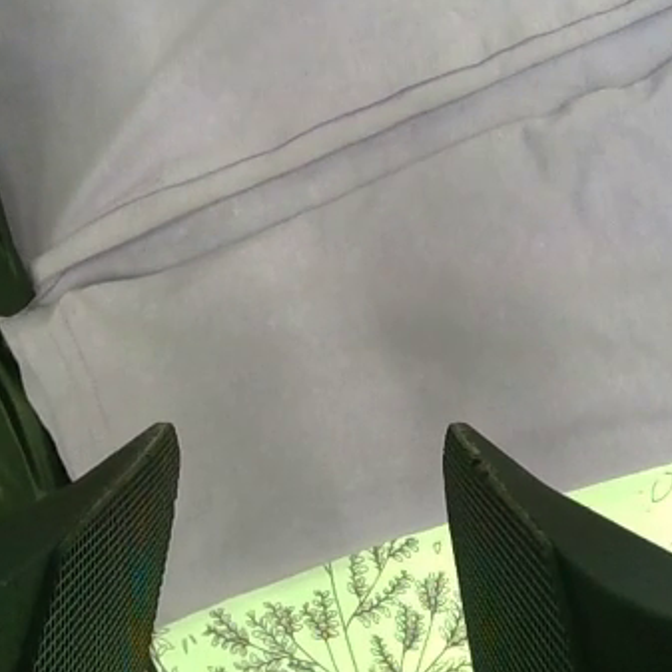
- Does the cloth at x=551, y=152 appear on the left or right relative to the tool tip?
- Right
- Tell me how much farther the gripper must advance to line up with the cloth at x=551, y=152.
- 116mm
